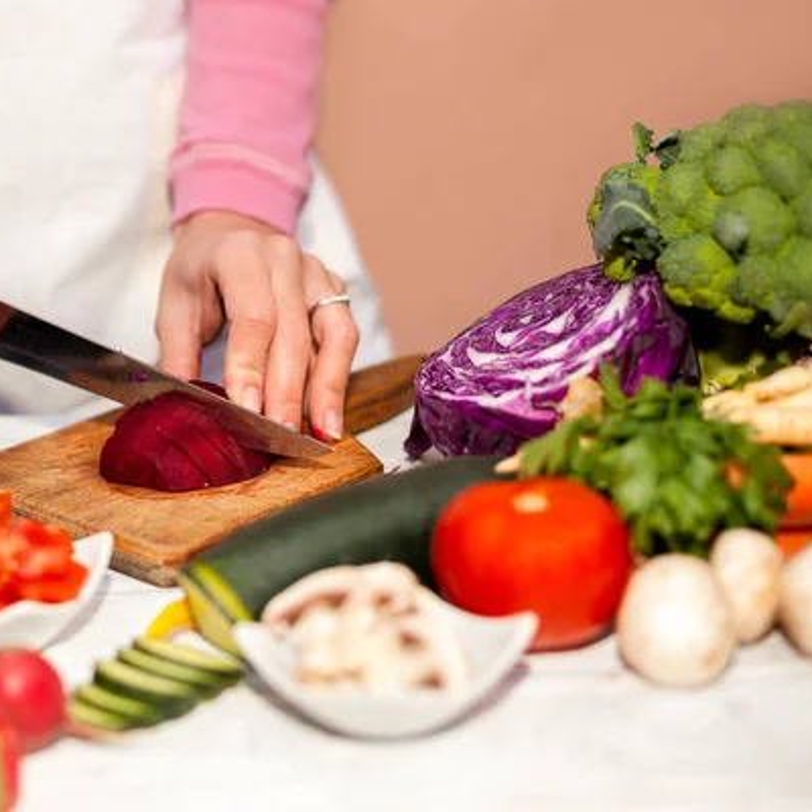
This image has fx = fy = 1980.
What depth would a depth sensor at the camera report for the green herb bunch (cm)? 81.6 cm
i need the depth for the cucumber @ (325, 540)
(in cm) 84.6 cm
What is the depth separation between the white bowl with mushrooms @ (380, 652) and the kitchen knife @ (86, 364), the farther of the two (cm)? 29.3 cm
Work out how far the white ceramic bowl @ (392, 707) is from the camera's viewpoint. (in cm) 73.2 cm
